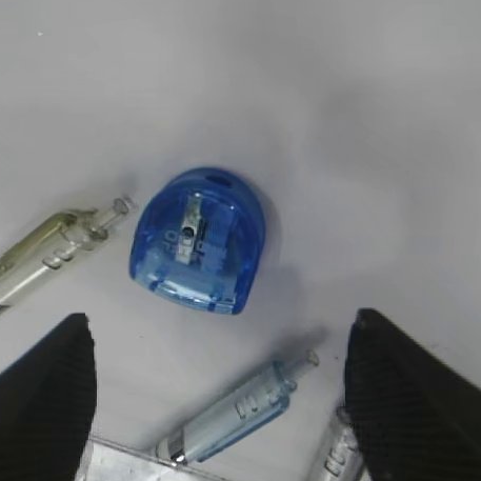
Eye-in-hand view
* **width of the blue pen at (235, 411) (mm):** 16
* **distance between the cream pen at (11, 291) and the blue pen at (235, 411) (mm):** 83
